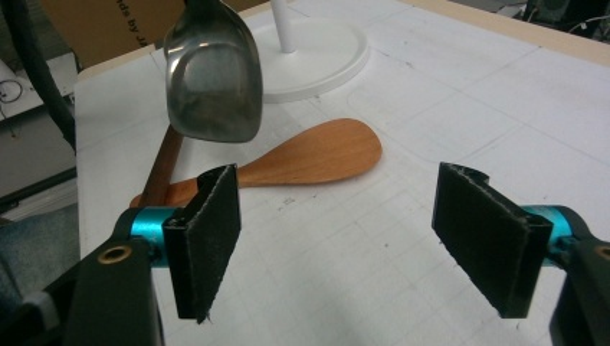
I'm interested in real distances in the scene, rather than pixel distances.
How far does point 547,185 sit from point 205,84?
0.252 metres

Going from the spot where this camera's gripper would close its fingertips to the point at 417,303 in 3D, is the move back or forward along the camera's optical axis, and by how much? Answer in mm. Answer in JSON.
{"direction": "forward", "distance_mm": 72}

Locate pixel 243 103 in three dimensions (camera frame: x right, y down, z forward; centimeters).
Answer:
(-4.0, -4.6, 20.8)

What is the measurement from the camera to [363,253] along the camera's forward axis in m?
0.213

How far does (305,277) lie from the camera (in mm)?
207

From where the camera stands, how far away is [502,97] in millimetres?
302

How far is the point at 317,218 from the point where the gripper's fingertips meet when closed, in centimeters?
12.8

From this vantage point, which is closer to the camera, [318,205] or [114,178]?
[318,205]

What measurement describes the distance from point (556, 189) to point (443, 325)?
0.135 m

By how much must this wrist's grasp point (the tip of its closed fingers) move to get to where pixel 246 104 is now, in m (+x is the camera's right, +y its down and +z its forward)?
(-0.048, -0.051, 0.096)

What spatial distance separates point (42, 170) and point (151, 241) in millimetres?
1771

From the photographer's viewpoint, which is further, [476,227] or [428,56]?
[428,56]

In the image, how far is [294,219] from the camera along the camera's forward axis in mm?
240

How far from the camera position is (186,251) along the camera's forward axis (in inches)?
2.69

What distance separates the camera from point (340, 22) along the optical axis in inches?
17.92

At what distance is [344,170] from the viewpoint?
0.843 feet

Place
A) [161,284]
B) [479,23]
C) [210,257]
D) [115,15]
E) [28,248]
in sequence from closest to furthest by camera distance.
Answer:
1. [210,257]
2. [161,284]
3. [28,248]
4. [479,23]
5. [115,15]

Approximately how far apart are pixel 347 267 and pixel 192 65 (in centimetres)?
16.5

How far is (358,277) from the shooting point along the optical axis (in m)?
0.201

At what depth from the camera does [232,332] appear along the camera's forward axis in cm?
19.0

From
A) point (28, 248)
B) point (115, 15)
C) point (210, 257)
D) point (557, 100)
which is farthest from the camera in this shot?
point (115, 15)

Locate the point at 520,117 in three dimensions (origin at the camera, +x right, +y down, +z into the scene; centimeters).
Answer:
(19.4, -4.9, 28.0)

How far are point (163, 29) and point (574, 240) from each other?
190.1cm

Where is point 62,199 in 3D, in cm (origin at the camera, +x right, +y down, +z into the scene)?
(-100.1, 11.4, 128.2)

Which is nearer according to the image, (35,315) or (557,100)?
(35,315)

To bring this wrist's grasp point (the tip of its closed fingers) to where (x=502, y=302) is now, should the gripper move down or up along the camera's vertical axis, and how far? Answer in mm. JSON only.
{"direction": "down", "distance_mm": 24}

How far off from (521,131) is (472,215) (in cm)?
23.5
